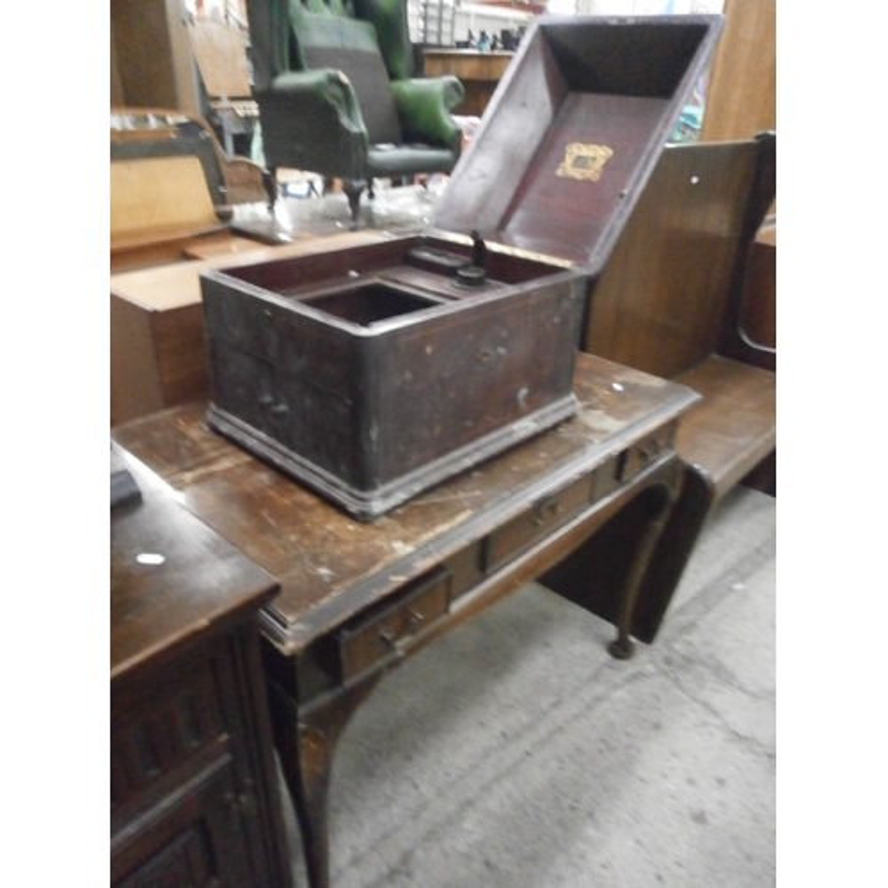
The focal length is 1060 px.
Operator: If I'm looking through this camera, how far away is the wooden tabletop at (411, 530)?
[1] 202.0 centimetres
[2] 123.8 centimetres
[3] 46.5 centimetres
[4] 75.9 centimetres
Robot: [2]
